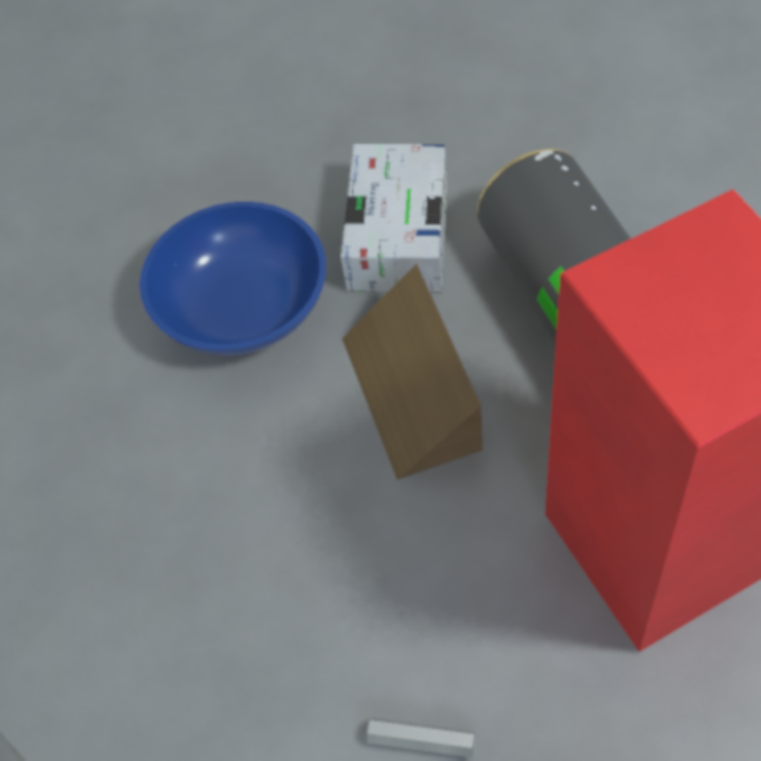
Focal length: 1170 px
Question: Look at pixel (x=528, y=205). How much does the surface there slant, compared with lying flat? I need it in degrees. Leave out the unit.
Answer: 28

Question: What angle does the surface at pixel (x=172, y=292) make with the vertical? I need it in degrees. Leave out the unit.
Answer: 42

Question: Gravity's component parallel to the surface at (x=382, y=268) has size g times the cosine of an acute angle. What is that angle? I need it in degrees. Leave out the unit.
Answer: 0

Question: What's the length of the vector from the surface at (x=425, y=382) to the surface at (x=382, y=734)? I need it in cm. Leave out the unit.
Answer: 14

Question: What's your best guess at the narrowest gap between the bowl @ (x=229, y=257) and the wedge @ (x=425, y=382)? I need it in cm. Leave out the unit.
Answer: 2

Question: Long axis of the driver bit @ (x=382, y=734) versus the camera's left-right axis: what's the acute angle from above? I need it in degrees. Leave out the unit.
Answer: 11

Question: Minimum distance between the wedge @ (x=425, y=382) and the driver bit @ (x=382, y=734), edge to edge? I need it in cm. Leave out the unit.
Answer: 10

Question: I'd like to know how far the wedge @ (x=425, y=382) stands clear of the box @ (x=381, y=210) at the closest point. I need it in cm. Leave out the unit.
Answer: 1

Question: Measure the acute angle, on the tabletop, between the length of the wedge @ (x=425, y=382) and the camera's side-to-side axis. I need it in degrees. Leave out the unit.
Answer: 72

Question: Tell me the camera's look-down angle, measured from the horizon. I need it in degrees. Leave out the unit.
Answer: 57

